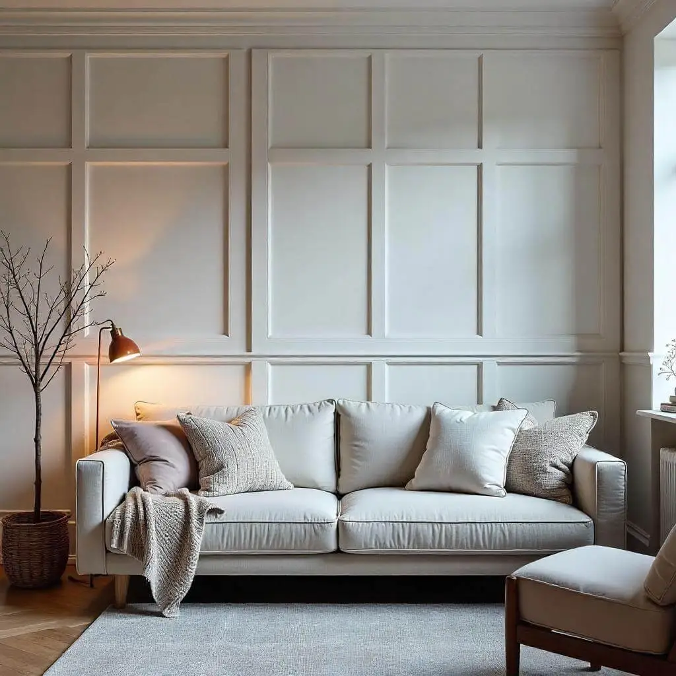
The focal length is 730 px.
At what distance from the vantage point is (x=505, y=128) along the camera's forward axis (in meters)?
3.97

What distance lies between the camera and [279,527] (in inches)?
120

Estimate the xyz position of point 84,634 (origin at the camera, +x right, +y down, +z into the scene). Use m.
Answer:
(-0.98, 1.15, 2.82)

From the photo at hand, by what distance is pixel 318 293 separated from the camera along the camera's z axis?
3.98m

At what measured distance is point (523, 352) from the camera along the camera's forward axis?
13.0ft

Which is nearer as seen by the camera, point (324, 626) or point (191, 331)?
point (324, 626)

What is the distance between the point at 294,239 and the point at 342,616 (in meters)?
1.97

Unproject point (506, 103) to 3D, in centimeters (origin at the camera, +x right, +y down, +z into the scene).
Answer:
(92, -128, 397)

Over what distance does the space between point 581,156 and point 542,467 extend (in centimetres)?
177

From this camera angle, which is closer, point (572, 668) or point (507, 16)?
point (572, 668)

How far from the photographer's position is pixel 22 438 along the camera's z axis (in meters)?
3.95

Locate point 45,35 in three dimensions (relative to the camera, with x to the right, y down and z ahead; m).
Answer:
(-1.59, -1.64, 3.95)

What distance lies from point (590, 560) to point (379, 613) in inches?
39.6

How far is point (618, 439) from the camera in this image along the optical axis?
399cm

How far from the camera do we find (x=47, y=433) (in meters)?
3.96

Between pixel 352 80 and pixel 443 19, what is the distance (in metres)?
0.58

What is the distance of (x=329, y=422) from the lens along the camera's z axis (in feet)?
12.0

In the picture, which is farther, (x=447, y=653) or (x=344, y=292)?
(x=344, y=292)

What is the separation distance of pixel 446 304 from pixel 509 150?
2.97ft

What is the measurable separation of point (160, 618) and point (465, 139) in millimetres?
2830

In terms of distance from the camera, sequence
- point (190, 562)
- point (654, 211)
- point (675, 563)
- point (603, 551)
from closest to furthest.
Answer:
point (675, 563), point (603, 551), point (190, 562), point (654, 211)

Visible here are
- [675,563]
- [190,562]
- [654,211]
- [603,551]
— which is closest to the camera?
[675,563]

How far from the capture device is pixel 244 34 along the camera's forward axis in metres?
3.95
